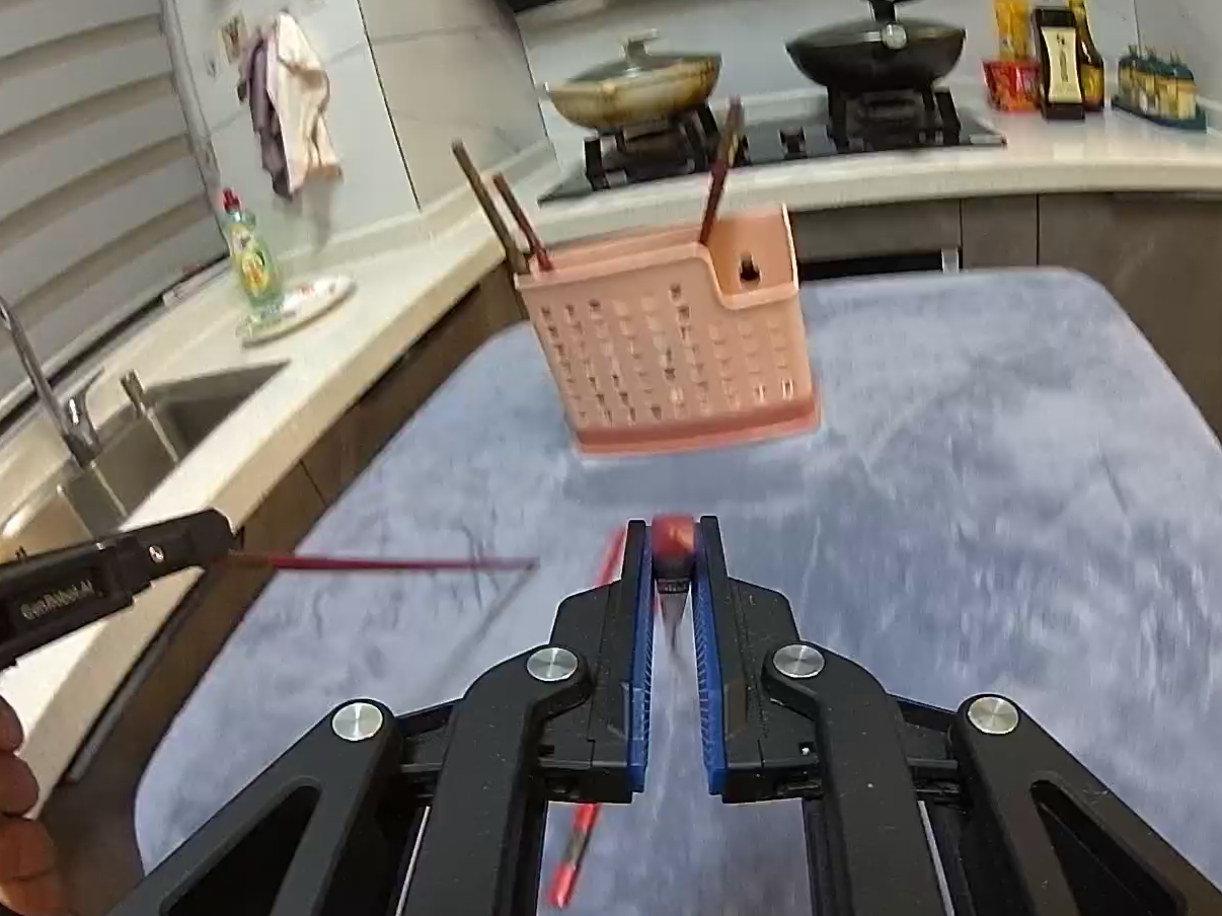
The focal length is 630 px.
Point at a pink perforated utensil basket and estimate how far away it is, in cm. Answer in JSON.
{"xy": [670, 342], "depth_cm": 41.4}
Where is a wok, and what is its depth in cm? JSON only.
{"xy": [872, 55], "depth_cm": 84.4}
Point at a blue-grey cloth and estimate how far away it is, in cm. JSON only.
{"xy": [1008, 508], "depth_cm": 32.2}
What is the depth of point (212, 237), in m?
1.010
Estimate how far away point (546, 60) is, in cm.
131.7
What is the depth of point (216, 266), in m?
1.014
